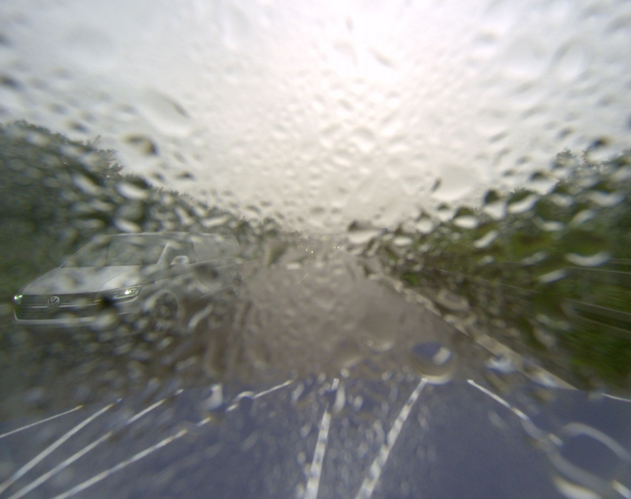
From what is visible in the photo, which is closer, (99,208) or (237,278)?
(237,278)

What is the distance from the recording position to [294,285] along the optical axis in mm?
11204

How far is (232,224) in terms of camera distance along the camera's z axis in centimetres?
5187

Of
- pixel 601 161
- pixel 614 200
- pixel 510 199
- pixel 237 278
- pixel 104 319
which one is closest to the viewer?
pixel 104 319

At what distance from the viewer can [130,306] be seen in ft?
14.2

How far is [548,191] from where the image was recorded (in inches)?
1583

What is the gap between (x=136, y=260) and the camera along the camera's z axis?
242 inches

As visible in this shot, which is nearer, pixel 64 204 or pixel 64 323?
pixel 64 323

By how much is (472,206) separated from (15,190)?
69391mm

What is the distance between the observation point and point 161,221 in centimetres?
3076

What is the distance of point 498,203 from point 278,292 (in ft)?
161

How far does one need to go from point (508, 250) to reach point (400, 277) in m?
5.96

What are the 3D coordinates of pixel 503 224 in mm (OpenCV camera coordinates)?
(34759, -4534, 45154)

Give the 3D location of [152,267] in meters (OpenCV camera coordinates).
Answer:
(-2.93, 0.33, 5.03)

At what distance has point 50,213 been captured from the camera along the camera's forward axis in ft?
62.4

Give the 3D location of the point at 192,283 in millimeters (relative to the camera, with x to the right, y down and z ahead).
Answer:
(-2532, 711, 5698)

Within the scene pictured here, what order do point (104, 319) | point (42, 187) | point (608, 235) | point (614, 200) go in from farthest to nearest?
point (614, 200) > point (42, 187) > point (608, 235) > point (104, 319)

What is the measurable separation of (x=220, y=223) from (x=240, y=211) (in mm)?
11095

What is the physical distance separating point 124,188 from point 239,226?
94.7 ft

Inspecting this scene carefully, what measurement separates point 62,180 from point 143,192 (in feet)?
39.1

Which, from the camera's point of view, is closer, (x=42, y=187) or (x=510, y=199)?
(x=42, y=187)

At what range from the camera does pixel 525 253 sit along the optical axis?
603 cm

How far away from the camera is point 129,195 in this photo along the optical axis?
27.0m
